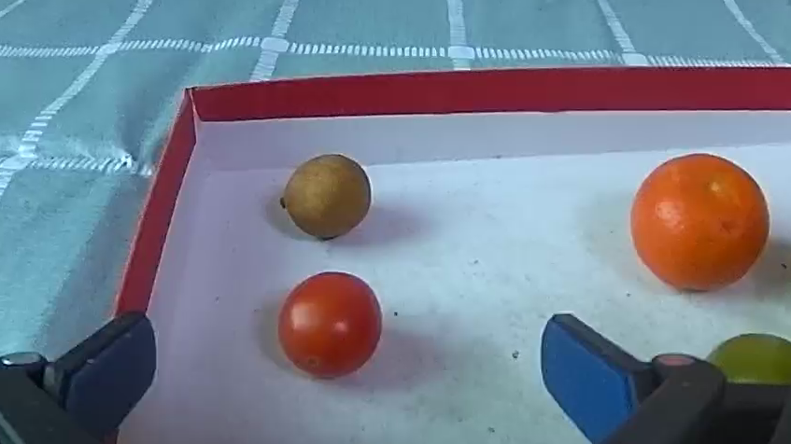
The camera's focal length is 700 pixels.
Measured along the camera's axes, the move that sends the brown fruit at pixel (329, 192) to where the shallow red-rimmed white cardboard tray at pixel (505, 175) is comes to 61 millimeters right, 4 millimeters up and 36 millimeters forward.
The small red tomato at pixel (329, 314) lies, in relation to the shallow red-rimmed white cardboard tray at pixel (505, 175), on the left side of it in the image.
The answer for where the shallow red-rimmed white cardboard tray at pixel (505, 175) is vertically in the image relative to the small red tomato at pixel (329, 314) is up.
